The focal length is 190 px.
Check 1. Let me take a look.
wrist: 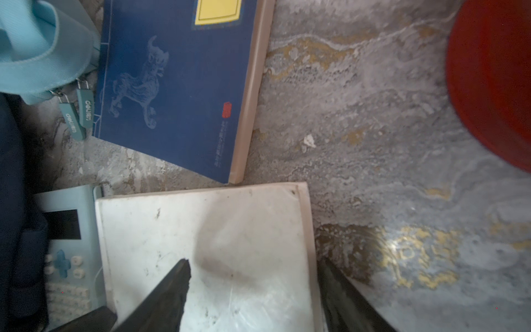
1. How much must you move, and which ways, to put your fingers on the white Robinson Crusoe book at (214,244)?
The hand-frame displacement from the fingertips to the white Robinson Crusoe book at (214,244) is 1.8 centimetres to the left, 0.8 centimetres up and 0.7 centimetres forward.
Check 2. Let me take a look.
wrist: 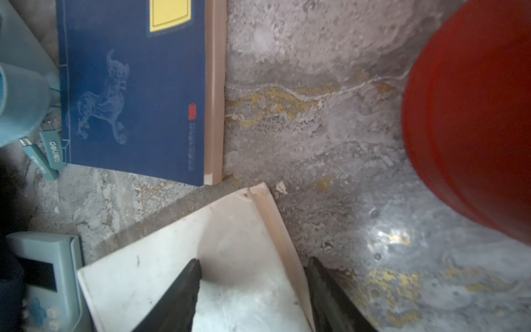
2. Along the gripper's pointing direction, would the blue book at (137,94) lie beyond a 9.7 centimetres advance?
nope
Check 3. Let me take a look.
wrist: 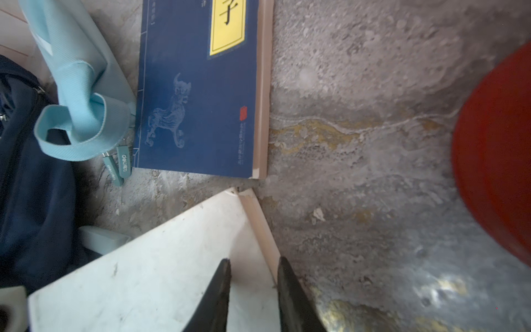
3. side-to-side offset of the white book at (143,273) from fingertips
The left-right offset of the white book at (143,273) with respect to the end effector is 5.9 centimetres to the left.
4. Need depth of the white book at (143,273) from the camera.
By my estimate, the white book at (143,273) is 10.3 centimetres from the camera.
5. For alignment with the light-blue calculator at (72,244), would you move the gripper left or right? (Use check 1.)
Relative to the gripper, the light-blue calculator at (72,244) is on the left.
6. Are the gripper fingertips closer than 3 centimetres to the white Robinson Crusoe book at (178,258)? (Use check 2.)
nope
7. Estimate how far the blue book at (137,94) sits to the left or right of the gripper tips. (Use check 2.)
The lateral shift required before the jaws line up with the blue book at (137,94) is 6.6 centimetres to the left.
